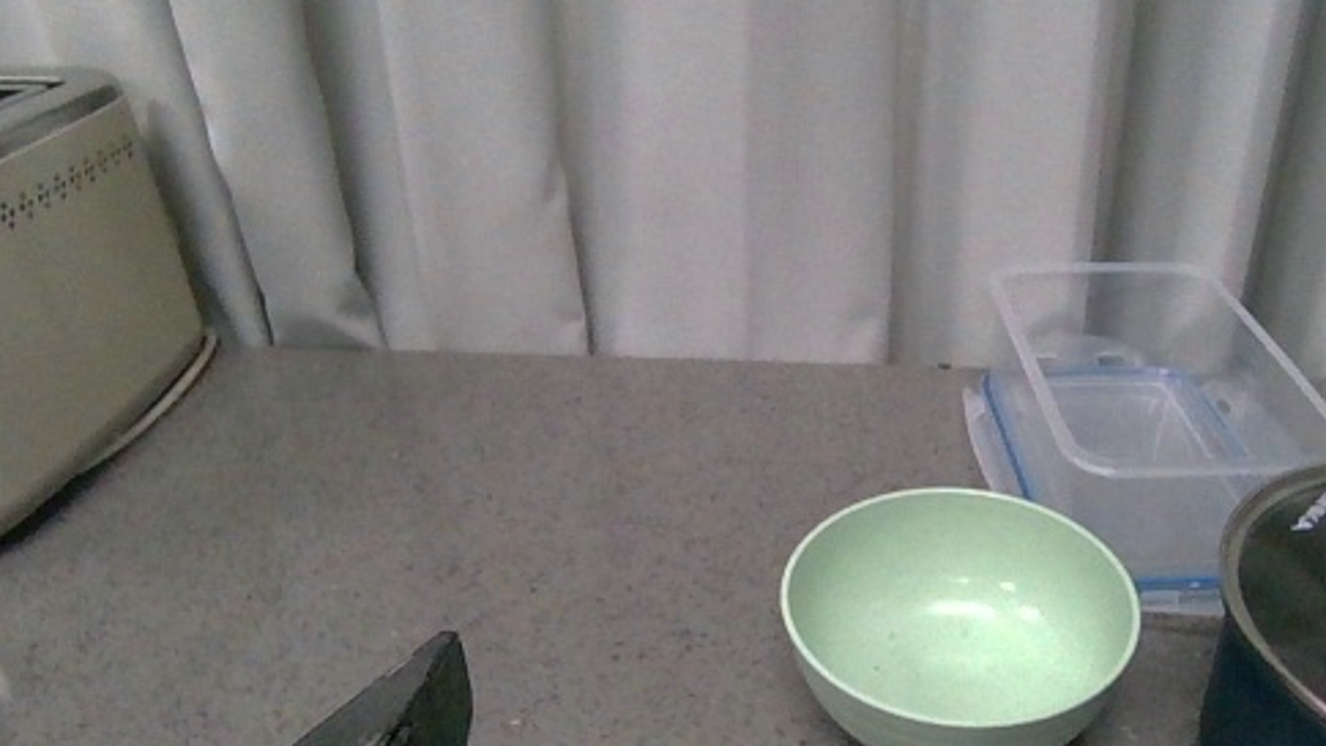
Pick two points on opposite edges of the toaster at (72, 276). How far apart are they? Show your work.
Physical size ≈ 23.0 cm
Edges: (72, 69), (72, 476)
Apparent size = 476 - 69 = 407 px
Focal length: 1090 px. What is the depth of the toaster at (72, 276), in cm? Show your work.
Distance from the camera = focal length × physical size / apparent size = 1090 × 23.0 / 407 = 61.6 cm
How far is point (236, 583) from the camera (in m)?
0.52
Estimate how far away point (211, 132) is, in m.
0.62
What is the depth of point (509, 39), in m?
0.60
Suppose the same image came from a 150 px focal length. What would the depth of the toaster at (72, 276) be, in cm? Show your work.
Distance from the camera = focal length × physical size / apparent size = 150 × 23.0 / 407 = 8.5 cm
